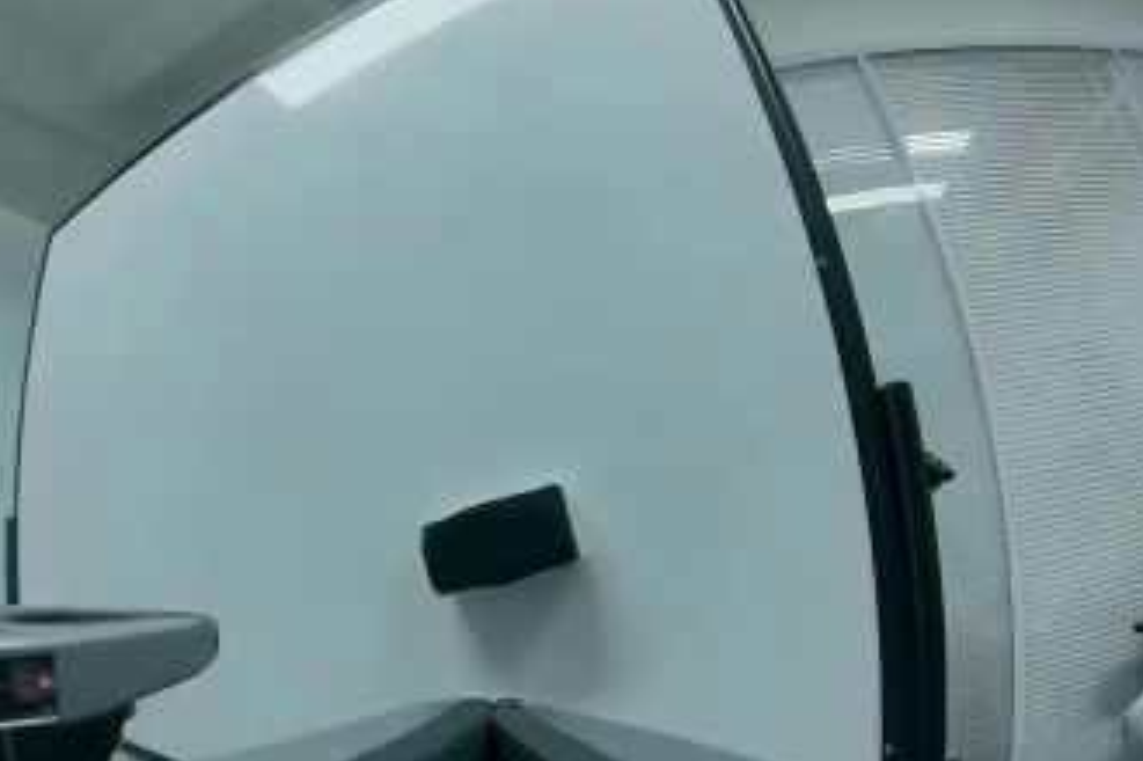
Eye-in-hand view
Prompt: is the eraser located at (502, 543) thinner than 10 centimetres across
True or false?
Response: True.

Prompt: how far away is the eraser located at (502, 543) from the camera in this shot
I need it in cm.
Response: 33 centimetres.

